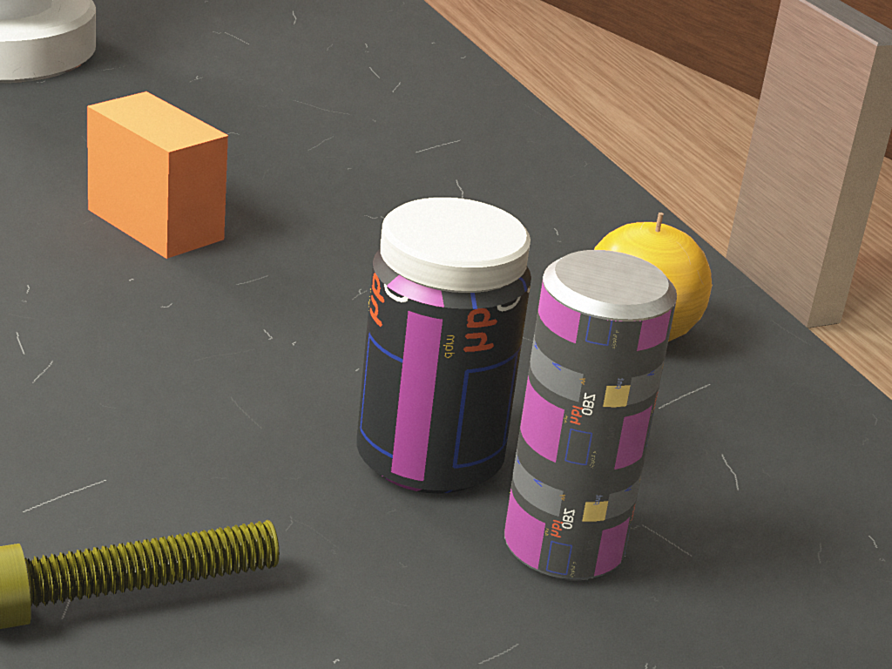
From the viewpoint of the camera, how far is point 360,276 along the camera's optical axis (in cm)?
89.2

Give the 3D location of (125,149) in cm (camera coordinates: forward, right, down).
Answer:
(88.2, -17.6, -10.2)

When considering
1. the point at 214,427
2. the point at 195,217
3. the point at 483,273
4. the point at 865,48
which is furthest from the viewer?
the point at 865,48

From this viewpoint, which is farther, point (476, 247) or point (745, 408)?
point (745, 408)

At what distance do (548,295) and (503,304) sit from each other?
53 mm

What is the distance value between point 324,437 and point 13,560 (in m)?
0.18

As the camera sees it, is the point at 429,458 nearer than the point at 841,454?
Yes

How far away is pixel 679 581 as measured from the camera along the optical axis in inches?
27.00

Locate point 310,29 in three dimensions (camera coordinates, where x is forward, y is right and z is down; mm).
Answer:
(1226, -103, -233)

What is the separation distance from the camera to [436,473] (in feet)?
2.33

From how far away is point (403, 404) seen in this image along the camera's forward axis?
2.283 ft

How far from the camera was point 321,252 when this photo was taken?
91.2 cm

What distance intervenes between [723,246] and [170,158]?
7.743 ft

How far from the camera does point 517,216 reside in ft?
3.21

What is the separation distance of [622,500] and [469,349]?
9.0 cm

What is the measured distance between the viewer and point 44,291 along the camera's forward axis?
2.762 ft

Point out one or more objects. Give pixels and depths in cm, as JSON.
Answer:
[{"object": "can", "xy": [588, 412], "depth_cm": 63.1}, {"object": "bolt", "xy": [130, 566], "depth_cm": 62.5}]

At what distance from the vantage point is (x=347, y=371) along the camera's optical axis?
804 millimetres
